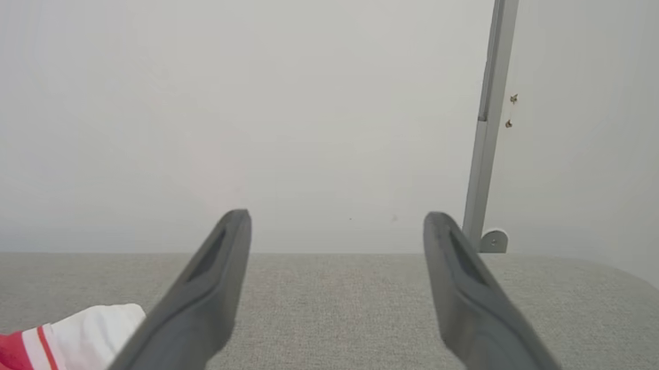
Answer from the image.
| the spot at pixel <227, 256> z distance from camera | 3.8 in. |
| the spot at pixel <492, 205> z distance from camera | 28.1 in. |
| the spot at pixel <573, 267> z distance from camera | 18.7 in. |
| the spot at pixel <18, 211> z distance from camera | 23.7 in. |
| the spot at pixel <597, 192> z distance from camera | 28.0 in. |
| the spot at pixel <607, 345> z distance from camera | 14.0 in. |
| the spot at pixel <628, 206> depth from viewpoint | 28.6 in. |
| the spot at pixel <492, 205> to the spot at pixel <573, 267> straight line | 9.7 in. |
